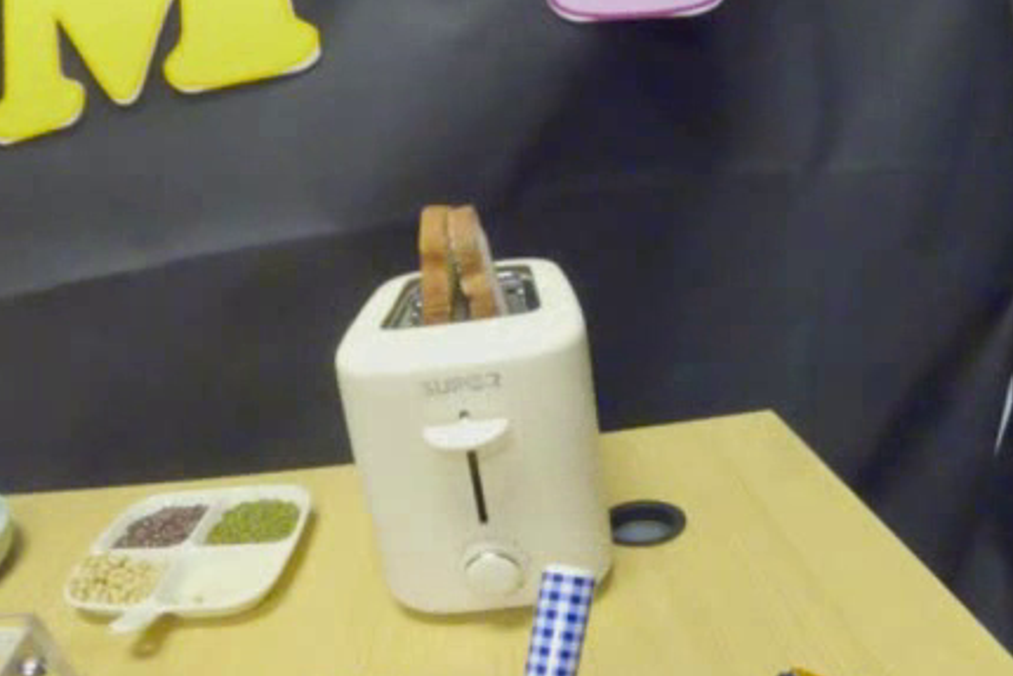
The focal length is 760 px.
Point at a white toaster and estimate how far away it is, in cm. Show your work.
Location: (472, 420)
Opposite edges: (353, 457), (598, 420)
Span in the image = sqrt((598 - 353)^2 + (457 - 420)^2) = 248 px
Actual span: about 11.6 cm
Distance = focal length * actual span / span in the image = 760 * 11.6 / 248 = 35.5 cm
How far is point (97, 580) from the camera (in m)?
0.409
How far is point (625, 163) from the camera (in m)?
0.641
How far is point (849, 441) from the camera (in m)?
0.767
